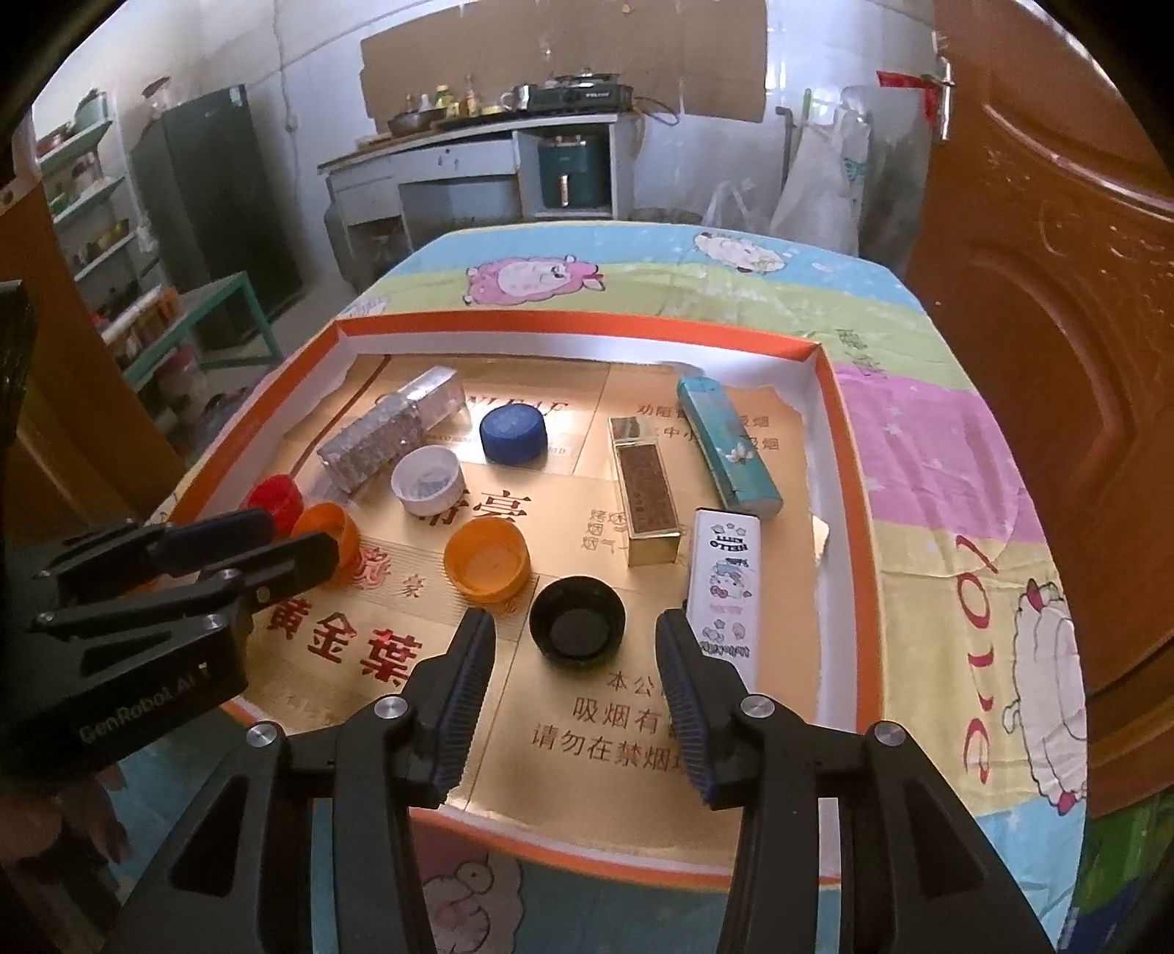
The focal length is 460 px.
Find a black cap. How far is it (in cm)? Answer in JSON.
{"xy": [577, 617], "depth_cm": 14.4}
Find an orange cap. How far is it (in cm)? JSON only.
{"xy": [486, 555], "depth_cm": 15.8}
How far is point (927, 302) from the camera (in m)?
0.60
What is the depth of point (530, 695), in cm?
13.6
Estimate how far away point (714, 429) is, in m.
0.19
